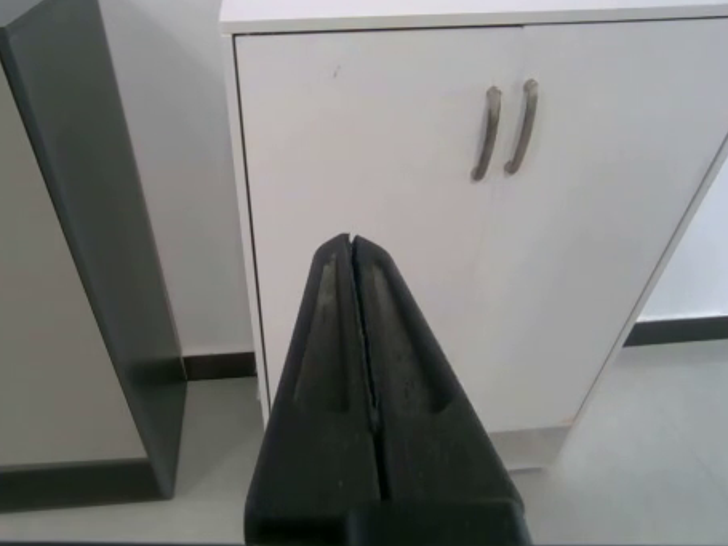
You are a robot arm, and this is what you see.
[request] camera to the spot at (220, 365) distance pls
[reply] Roughly 936 mm.
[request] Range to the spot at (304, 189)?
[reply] Roughly 464 mm.
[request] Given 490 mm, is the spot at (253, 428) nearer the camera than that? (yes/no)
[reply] No.
